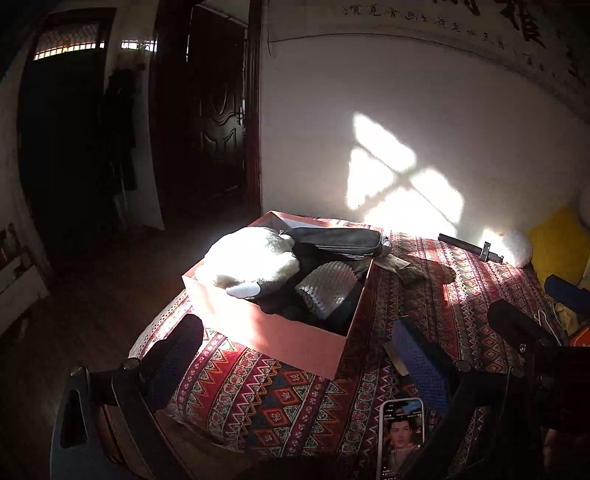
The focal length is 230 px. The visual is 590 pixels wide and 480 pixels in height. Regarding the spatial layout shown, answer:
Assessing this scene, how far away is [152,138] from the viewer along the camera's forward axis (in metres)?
1.229

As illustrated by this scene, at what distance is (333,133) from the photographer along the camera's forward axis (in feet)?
2.757

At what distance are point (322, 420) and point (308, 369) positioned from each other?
94mm

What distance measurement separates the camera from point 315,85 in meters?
0.764

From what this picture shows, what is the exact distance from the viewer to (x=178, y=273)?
4.338 ft

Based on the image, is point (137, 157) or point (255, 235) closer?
point (255, 235)

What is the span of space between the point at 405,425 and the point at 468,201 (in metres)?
0.868

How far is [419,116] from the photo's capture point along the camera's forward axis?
26.32 inches

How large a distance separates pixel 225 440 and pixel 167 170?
170.8cm

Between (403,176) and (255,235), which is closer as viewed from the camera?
(255,235)

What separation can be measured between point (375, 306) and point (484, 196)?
28.39 inches

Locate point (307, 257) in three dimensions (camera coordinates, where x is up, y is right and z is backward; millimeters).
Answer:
(-13, 24, -427)

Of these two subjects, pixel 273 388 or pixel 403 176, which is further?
pixel 403 176

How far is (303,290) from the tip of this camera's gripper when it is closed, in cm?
20.3

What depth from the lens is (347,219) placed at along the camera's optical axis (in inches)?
39.23

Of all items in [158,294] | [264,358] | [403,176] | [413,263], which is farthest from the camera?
[158,294]

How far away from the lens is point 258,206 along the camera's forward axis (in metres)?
1.148

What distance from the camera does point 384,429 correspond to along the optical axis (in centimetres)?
24.6

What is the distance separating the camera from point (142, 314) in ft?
3.282

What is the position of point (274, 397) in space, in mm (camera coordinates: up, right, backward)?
(-233, -32, -307)

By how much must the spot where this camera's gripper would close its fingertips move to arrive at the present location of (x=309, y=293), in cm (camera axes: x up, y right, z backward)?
(-2.9, 2.1, -20.0)

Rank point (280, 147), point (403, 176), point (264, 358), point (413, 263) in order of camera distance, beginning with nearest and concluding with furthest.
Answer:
point (264, 358)
point (413, 263)
point (403, 176)
point (280, 147)

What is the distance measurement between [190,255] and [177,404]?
135.1 cm

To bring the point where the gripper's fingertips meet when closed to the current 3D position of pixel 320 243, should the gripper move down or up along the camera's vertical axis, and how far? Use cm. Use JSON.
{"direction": "up", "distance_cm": 4.7}

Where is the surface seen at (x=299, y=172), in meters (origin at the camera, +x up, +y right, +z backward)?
(0.347, 0.023, -0.982)

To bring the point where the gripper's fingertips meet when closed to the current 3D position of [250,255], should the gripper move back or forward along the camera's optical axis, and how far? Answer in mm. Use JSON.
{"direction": "forward", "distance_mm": 191}

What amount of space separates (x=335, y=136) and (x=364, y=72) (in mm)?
315
